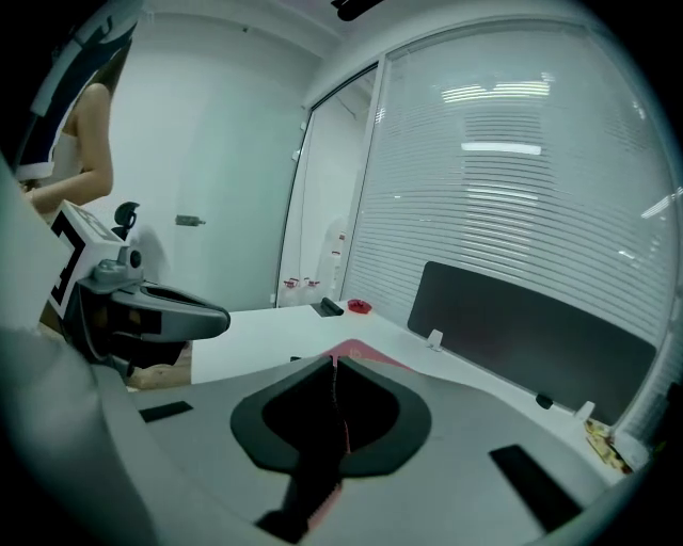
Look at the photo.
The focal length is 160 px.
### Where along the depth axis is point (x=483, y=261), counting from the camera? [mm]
Looks like 358 mm.

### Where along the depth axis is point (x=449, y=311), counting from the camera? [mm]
Looks like 405 mm.

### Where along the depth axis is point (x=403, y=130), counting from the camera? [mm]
Looks like 527 mm.

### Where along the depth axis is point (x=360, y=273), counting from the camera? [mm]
Looks like 721 mm.

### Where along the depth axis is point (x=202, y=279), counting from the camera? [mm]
Looks like 1076 mm.

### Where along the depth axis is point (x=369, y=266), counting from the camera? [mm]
Looks like 677 mm.

